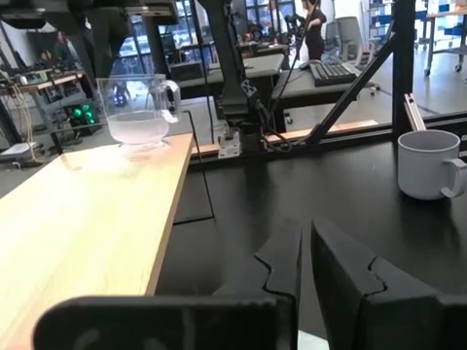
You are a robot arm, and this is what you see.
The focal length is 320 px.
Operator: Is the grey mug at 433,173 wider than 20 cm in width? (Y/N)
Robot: N
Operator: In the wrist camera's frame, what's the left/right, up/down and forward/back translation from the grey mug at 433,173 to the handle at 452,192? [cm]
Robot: Right 2.5 cm / down 2.8 cm / back 0.6 cm
